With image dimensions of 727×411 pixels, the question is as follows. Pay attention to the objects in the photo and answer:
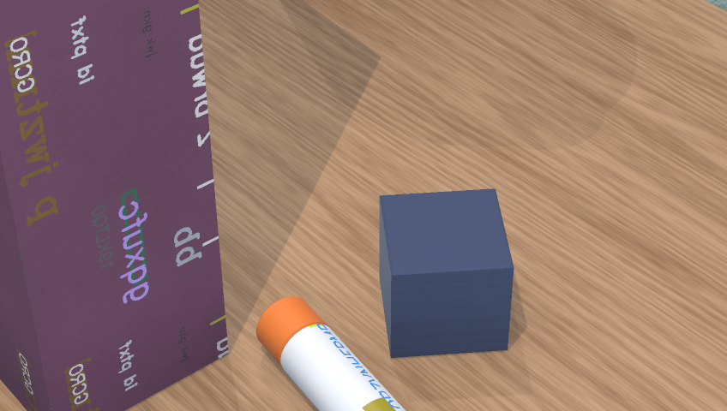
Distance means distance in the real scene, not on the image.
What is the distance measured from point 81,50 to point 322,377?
117 mm

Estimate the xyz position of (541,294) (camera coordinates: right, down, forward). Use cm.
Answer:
(5.3, 2.6, 47.3)

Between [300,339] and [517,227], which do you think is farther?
[517,227]

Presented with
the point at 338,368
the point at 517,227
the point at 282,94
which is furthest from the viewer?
the point at 282,94

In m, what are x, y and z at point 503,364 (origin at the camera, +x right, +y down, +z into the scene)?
(0.040, 0.045, 0.452)

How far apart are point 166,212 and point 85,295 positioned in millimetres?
29

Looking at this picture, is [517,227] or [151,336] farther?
[517,227]

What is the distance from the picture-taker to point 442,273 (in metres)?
0.433

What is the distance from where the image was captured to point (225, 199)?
50.7 cm

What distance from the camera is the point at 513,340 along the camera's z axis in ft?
1.505

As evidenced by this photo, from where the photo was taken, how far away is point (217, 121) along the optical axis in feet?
1.765

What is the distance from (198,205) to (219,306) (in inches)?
1.53

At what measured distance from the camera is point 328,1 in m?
0.593

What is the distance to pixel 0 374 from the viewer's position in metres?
0.445

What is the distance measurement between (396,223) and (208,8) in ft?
0.574

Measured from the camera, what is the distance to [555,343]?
1.502 ft

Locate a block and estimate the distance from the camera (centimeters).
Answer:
(445,272), 43.3 centimeters

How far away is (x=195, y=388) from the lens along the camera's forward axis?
445 mm
